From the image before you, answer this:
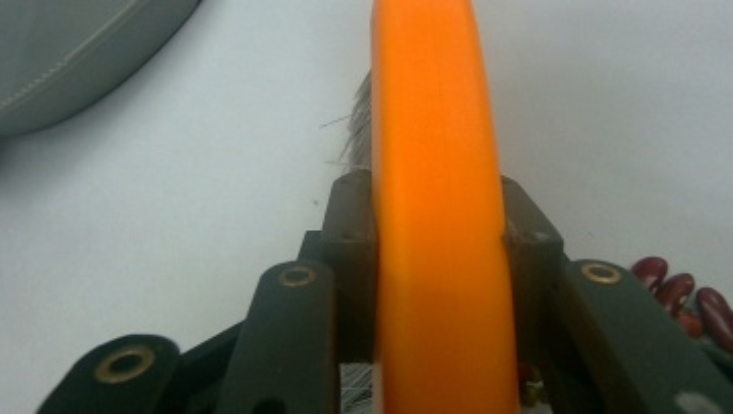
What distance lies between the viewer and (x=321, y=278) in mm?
72

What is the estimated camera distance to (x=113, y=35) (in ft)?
0.624

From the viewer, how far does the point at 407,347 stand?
0.220 ft

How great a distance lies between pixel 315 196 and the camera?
156 mm

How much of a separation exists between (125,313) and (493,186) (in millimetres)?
148

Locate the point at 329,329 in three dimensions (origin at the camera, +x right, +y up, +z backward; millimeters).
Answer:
(-5, -17, -60)

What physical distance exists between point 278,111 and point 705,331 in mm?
154

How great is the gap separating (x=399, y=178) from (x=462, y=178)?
11 millimetres

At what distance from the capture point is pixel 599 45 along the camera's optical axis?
140 millimetres

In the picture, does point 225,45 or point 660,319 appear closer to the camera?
point 660,319

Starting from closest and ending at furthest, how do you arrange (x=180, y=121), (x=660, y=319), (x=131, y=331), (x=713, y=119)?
(x=660, y=319)
(x=713, y=119)
(x=131, y=331)
(x=180, y=121)

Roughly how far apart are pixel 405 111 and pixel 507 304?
0.120 feet

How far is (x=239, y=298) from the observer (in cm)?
15.1

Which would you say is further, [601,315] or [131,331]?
[131,331]

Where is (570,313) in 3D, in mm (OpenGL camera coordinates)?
(31, -16, -66)

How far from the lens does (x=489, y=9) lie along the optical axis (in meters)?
0.161

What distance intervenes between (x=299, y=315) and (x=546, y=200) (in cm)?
9.1

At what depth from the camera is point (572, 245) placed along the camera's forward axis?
0.121m

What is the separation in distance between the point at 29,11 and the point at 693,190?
1.101 ft

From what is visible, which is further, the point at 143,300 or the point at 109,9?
the point at 109,9

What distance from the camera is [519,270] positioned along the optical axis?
0.074m

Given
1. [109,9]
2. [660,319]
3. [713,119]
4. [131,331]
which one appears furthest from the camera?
[109,9]

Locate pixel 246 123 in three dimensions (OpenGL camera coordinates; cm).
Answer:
(-4.8, 3.3, -18.0)
